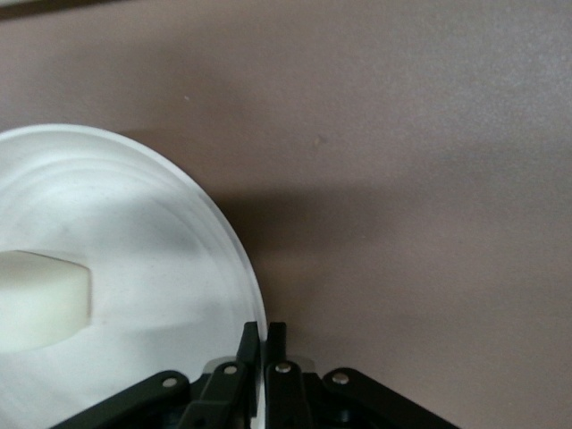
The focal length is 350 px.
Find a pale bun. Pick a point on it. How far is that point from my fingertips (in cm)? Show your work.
Where the fingertips would meet: pixel (265, 341), depth ≈ 16.4 cm
Pale bun: pixel (36, 299), depth ≈ 15.6 cm
Forward = object depth - fingertip depth = 15.6 - 16.4 = -0.8 cm
Right of the fingertips ≈ -10.4 cm
Down from the fingertips ≈ -2.1 cm
Straight-line distance = sqrt(forward^2 + right^2 + down^2) = sqrt((-0.8)^2 + (-10.4)^2 + (-2.1)^2) = 10.6 cm
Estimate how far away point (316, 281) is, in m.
0.158
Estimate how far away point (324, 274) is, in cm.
15.7
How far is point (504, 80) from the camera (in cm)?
13.0
